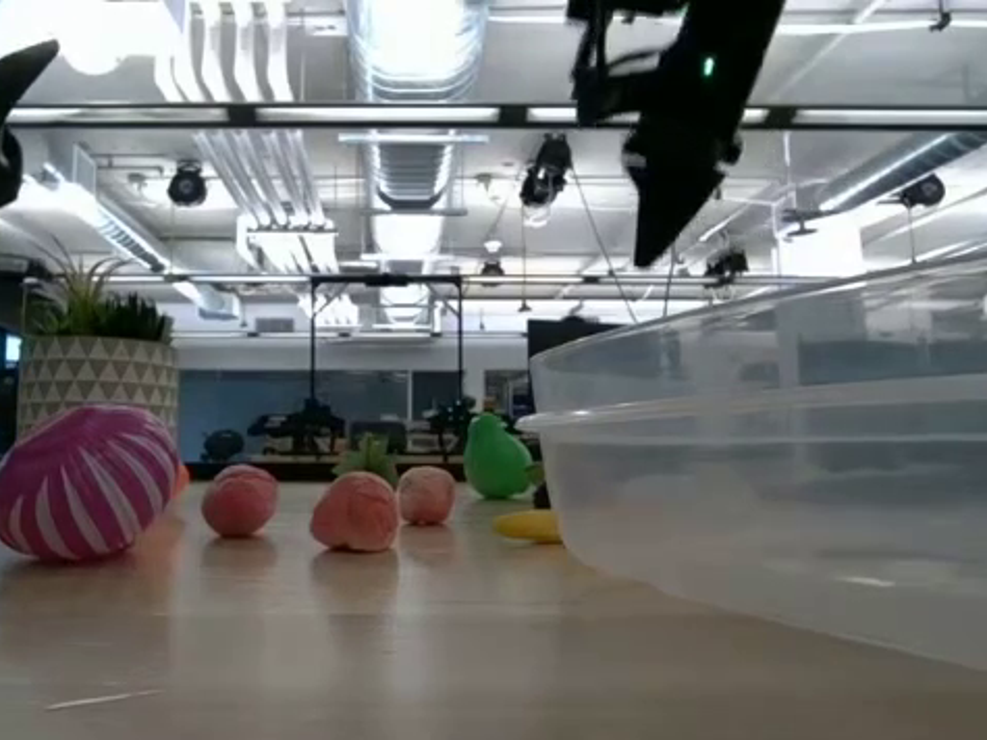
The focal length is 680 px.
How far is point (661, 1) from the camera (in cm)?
43.2
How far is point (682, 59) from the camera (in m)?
0.434
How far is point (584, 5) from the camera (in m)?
0.438
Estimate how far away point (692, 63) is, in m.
0.430
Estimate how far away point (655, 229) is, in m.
0.467
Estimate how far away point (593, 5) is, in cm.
43.6
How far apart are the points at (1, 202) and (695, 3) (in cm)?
45.8
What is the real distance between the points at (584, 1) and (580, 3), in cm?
0.3
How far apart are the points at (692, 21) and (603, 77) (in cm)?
6.1
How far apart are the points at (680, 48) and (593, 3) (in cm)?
6.3
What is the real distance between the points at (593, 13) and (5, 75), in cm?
36.7
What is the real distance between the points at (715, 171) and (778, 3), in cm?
12.0
